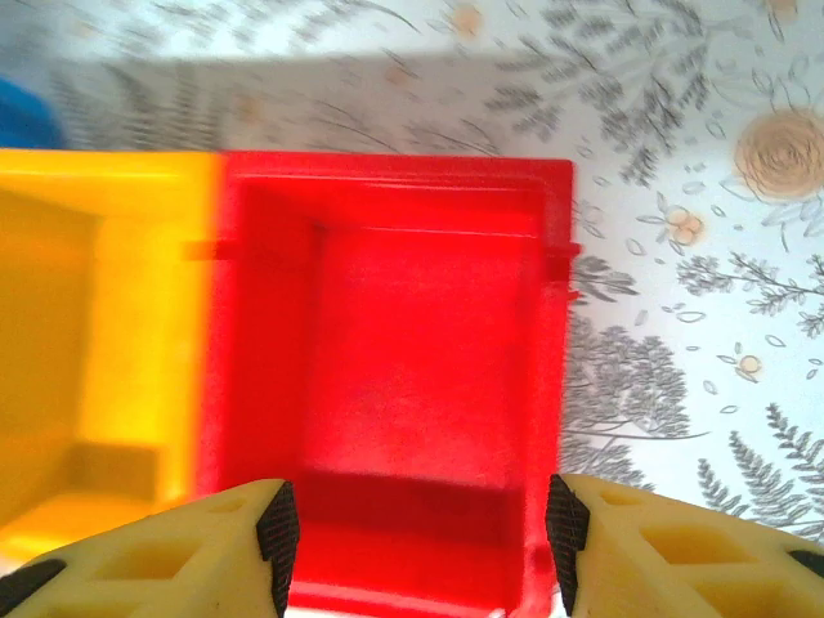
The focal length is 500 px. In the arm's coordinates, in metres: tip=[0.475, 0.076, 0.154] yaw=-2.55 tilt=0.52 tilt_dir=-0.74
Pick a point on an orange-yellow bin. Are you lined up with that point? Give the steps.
Orange-yellow bin: at (104, 295)
Going straight down, the gripper lands at: (459, 405)
Error right in the picture: about -0.182 m
Error up in the picture: about 0.056 m
Picture right, in the arm's axes = (cos(yaw), sin(yaw)) = (cos(-2.55), sin(-2.55)) = (-0.830, -0.558)
Picture up, in the arm's axes = (-sin(yaw), cos(yaw)) = (0.558, -0.830)
Move = error right * picture right + error up * picture up = -0.182 * (-0.830, -0.558) + 0.056 * (0.558, -0.830) = (0.182, 0.055) m
Goal = tip + move = (0.475, 0.076) + (0.182, 0.055) = (0.657, 0.131) m
Length of the move = sqrt(0.182^2 + 0.055^2) = 0.190 m
Lined up (within 0.02 m)? 0.190 >= 0.02, so no
